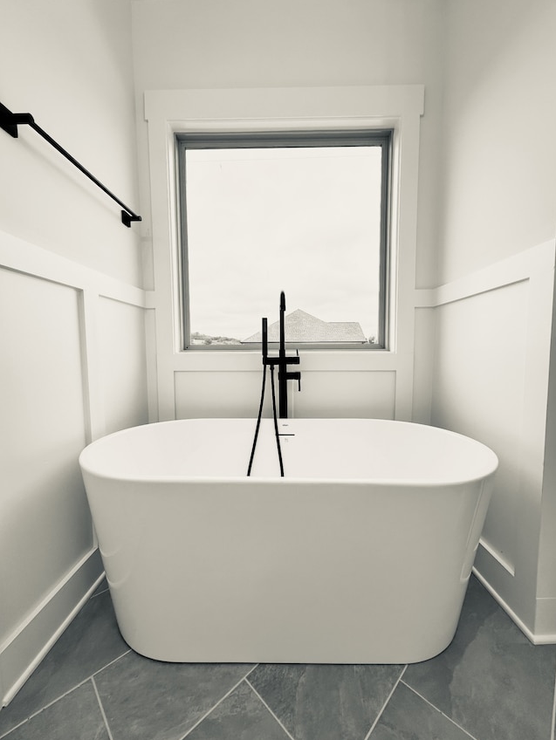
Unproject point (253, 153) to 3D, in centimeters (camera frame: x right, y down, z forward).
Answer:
(-13, -112, 181)

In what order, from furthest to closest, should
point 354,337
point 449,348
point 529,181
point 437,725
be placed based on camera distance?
point 354,337 > point 449,348 > point 529,181 > point 437,725

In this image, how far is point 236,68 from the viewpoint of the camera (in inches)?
62.7

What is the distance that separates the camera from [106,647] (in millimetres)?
993

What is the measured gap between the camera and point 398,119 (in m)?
1.61

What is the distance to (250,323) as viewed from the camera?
6.26ft

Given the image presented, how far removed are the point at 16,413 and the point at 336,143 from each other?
71.1 inches

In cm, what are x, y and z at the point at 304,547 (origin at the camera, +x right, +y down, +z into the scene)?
(6, 44, 87)

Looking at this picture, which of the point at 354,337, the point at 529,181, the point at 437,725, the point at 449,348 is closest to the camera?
the point at 437,725

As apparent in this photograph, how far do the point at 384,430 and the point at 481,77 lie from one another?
1.39 m

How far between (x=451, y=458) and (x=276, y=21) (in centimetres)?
199

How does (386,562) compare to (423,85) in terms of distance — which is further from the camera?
(423,85)

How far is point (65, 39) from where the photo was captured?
1.14 m

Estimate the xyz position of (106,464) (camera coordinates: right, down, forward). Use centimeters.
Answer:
(-56, 31, 115)

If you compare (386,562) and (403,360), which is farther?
(403,360)

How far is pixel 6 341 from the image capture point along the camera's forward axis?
89 cm

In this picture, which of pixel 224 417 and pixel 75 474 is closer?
pixel 75 474

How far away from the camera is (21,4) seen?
945 mm

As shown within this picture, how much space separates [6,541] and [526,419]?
4.82ft

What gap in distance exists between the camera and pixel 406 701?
2.75 feet

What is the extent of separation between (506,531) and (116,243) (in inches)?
71.4

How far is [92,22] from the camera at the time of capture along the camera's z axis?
1.29m

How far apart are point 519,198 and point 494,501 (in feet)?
3.33
